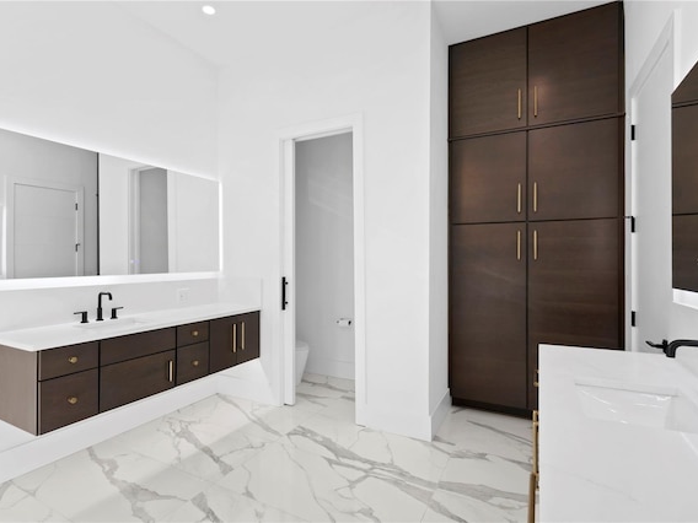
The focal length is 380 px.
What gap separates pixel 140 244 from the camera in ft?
9.11

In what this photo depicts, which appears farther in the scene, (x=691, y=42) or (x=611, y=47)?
(x=611, y=47)

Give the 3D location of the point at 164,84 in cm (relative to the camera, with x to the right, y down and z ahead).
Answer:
(-144, -139, 295)

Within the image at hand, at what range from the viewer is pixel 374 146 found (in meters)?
2.67

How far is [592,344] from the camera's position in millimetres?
2553

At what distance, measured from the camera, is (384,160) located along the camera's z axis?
2.64 m

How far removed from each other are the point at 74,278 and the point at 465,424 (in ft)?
9.14

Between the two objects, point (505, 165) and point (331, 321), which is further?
point (331, 321)

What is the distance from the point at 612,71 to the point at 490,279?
1583mm

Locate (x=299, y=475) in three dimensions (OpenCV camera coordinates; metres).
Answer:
(-0.27, 1.18, 2.09)

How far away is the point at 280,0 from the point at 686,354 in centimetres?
299

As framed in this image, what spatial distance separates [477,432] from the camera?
2.58 metres

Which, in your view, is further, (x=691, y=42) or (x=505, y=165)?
(x=505, y=165)

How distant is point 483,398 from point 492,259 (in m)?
1.06

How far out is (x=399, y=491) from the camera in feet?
6.38

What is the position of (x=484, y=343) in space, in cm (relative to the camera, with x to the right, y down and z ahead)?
(104, 62, 288)

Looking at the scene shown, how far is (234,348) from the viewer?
2.94m

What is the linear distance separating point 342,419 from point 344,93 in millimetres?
2421

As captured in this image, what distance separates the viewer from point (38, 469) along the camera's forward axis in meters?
2.15

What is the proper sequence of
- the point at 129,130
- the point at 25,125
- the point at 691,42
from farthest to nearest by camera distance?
the point at 129,130, the point at 25,125, the point at 691,42

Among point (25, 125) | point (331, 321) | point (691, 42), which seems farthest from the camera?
point (331, 321)

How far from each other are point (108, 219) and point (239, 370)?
160 centimetres

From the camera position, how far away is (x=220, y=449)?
238 cm
